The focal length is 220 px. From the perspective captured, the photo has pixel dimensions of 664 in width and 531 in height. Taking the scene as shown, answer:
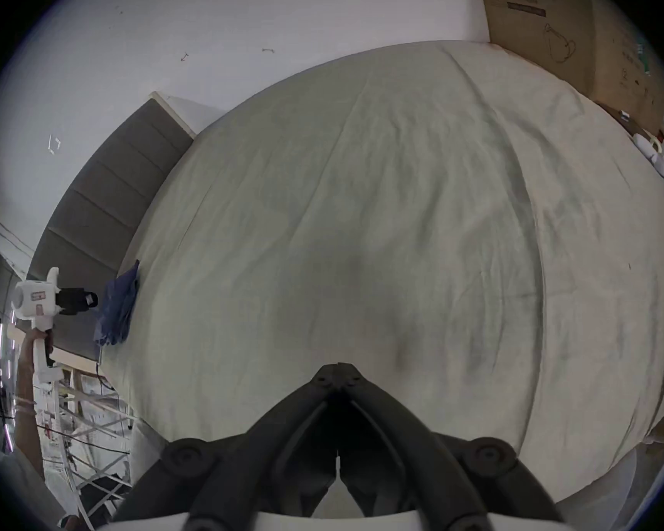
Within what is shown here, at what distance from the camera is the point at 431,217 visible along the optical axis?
0.176 m

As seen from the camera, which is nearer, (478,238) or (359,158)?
(478,238)

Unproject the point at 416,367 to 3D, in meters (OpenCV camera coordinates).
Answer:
(0.058, 0.069, 0.132)

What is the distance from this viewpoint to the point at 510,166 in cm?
16.5

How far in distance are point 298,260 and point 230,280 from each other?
0.093 meters

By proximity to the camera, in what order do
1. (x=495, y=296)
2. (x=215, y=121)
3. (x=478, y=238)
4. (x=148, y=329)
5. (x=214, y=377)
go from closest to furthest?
(x=495, y=296), (x=478, y=238), (x=214, y=377), (x=148, y=329), (x=215, y=121)

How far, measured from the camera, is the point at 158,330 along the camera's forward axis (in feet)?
0.867

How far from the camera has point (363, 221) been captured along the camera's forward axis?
0.662ft

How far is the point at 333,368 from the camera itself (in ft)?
0.312

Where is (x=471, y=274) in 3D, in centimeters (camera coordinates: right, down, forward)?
(10.5, 0.6, 14.4)

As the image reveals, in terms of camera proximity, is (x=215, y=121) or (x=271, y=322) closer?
(x=271, y=322)

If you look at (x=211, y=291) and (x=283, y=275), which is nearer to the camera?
(x=283, y=275)

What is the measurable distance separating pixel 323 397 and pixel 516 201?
0.219 metres

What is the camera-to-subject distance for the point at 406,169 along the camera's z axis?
21.1 cm

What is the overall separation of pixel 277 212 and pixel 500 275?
239 millimetres

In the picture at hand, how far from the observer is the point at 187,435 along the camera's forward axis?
16.8 cm

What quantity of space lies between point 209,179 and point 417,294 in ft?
1.566

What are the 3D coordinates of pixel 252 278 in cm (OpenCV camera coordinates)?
(-8.5, 1.3, 22.5)

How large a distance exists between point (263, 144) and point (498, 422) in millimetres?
509

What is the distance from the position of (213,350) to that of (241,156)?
14.63 inches

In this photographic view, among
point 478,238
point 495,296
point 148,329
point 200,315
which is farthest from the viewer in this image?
point 148,329

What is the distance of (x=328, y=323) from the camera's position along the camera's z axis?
0.563ft

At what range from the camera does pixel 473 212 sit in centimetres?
16.3
